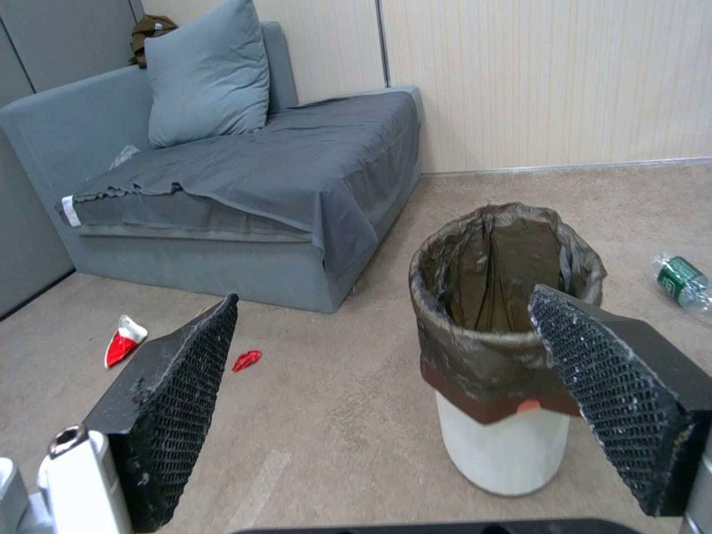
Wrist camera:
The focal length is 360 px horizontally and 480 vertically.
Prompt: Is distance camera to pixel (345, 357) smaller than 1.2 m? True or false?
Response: true

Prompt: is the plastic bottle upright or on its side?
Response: on its side

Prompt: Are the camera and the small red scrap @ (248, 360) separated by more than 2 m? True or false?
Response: false

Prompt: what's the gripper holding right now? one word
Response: nothing

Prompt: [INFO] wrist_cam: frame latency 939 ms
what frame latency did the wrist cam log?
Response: 939 ms

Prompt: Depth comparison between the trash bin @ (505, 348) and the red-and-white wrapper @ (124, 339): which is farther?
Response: It would be the red-and-white wrapper.

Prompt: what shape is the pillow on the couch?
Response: roughly square

